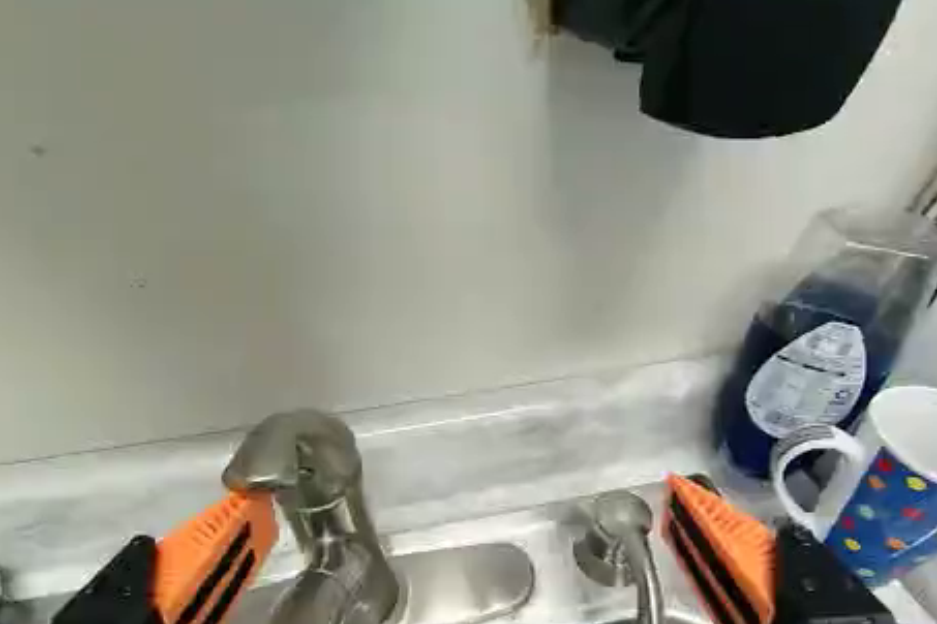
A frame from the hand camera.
What does the soap bottle @ (824,339) measure lengthwise in inches? Leave out the unit. Answer: 9
The cup @ (933,459) — depth in inches? Leave out the unit. Answer: 11
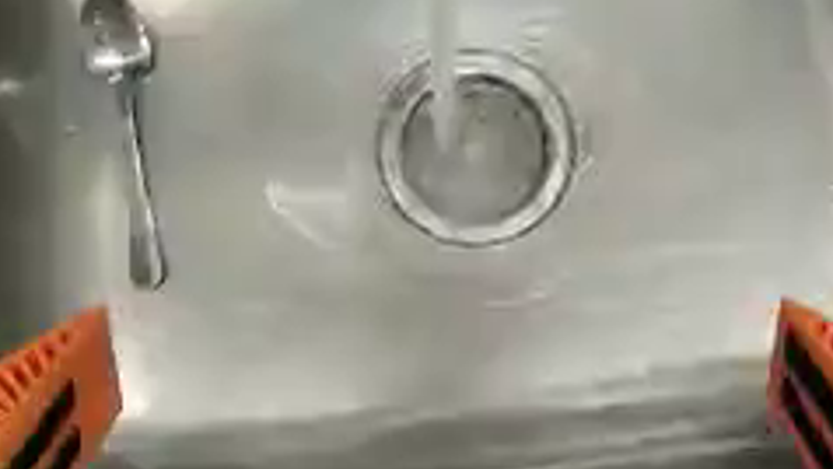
The drain @ (491,187) — depth in inches? Leave out the unit. Answer: 19
